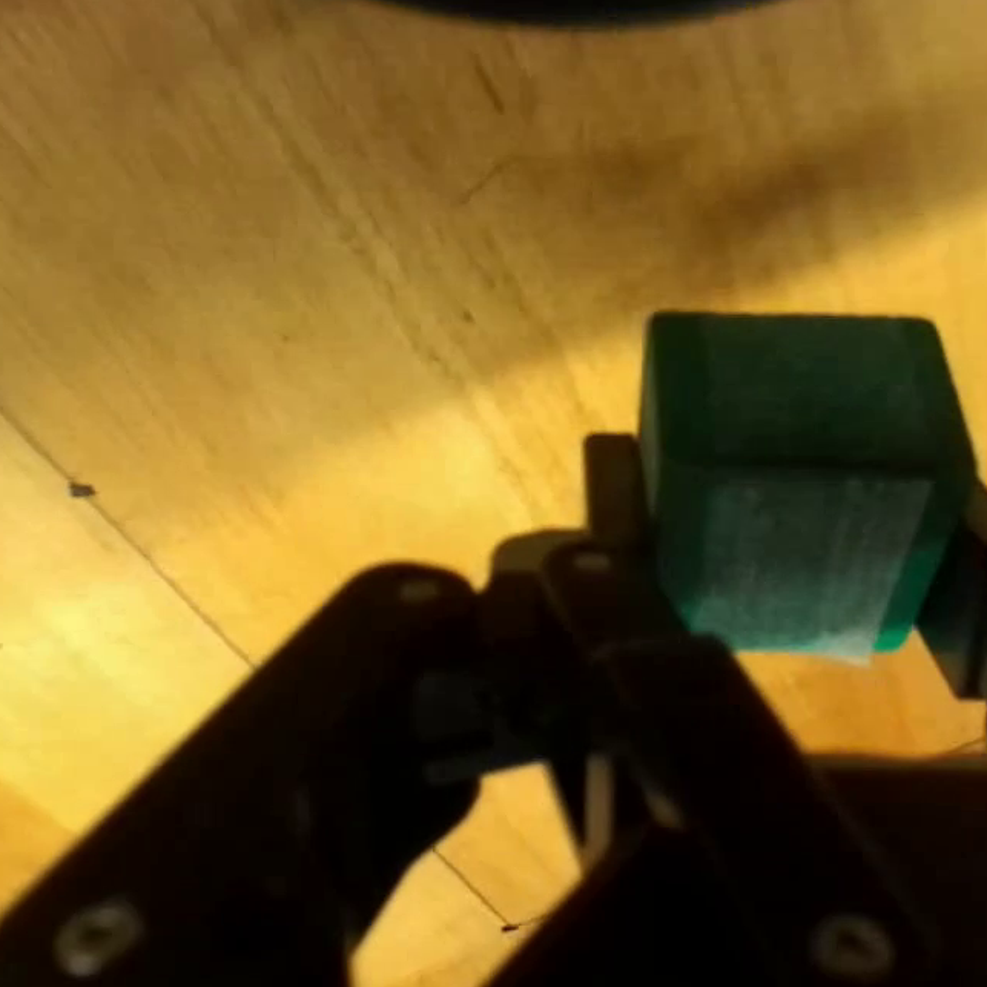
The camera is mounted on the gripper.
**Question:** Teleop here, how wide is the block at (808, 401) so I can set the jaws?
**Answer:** 39 mm

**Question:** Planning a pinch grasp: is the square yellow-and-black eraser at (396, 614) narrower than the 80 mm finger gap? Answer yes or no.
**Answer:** I don't see the square yellow-and-black eraser anywhere in the frame.

